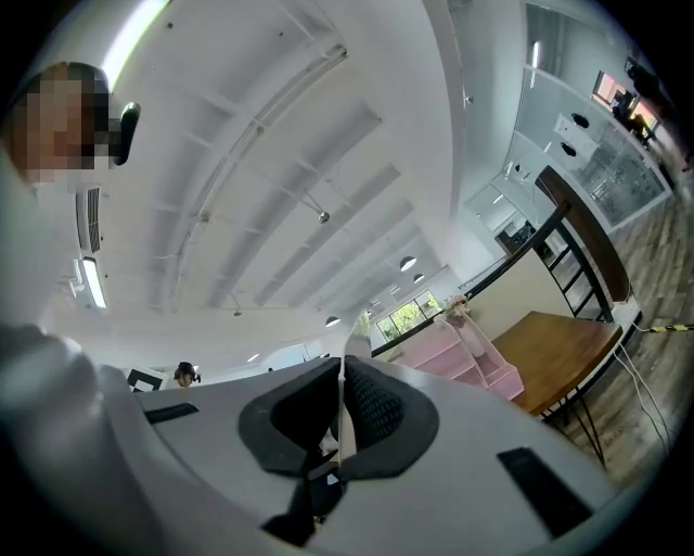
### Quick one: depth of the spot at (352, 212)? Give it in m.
approximately 3.56 meters

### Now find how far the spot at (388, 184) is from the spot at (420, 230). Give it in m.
approximately 2.49 meters

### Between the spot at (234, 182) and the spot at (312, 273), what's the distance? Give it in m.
approximately 3.20 meters

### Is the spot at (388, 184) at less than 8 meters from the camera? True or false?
true

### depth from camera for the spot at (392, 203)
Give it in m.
approximately 3.87 meters

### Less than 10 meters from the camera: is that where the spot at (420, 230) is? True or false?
true

